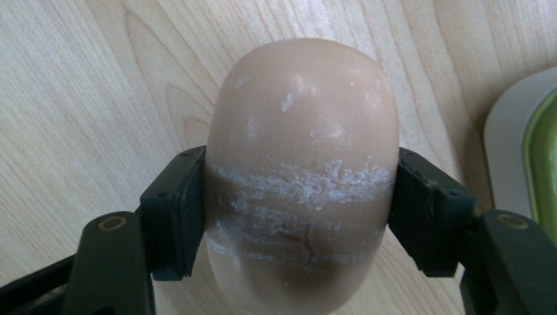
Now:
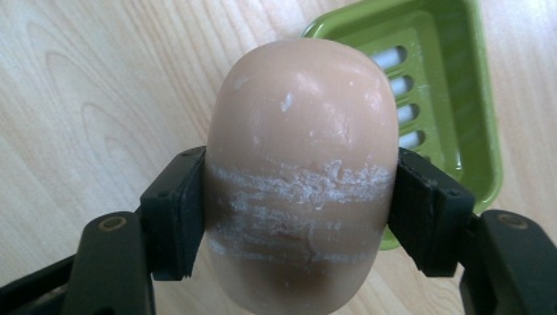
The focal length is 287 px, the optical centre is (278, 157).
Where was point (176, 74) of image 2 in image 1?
hidden
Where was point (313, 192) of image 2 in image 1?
moved
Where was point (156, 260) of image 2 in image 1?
on the gripper
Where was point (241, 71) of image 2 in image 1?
moved
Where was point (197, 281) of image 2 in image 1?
out of view
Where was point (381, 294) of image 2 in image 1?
out of view
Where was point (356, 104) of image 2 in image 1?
moved
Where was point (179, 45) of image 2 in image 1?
hidden
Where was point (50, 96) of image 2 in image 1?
hidden
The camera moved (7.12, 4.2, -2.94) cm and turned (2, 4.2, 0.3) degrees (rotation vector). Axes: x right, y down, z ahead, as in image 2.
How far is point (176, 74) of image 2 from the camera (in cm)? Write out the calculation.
Match in image 1: hidden, so can't triangulate
Depth by eye ≈ 15.8 cm
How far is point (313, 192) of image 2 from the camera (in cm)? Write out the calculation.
Match in image 1: it moved, so can't triangulate
Depth by eye ≈ 7.4 cm
